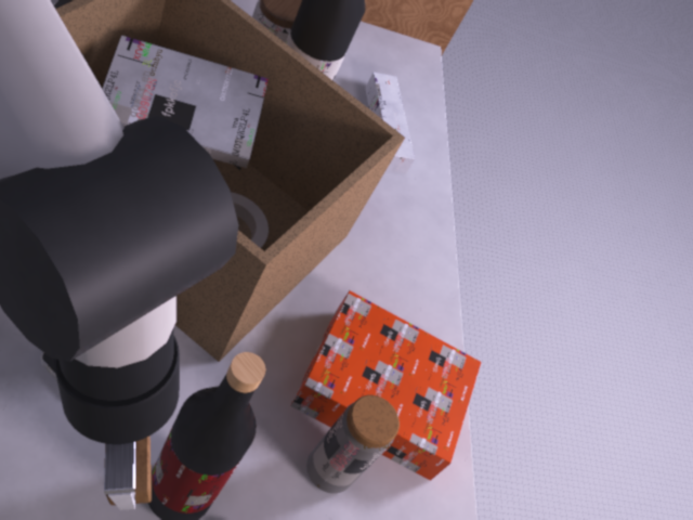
[INFO] spatial distance the spot at column 3, row 144 to the box @ column 394, row 374: 73 centimetres
[INFO] camera range to the spot at column 330, row 387: 101 centimetres
[INFO] point-to-point distance the book @ column 187, row 96–the spot at column 349, row 140: 22 centimetres
[INFO] distance from camera to the book @ column 187, row 96: 106 centimetres
[INFO] farther from lens, the spot at column 3, row 144 or the spot at column 459, row 393: the spot at column 459, row 393
[INFO] depth difference (the box @ column 394, row 374 farther than the spot at column 204, row 475): 25 centimetres
[INFO] the spot at column 295, row 406/the spot at column 258, row 178 farther from lens: the spot at column 258, row 178
[INFO] depth reading for the spot at column 349, row 140: 111 centimetres
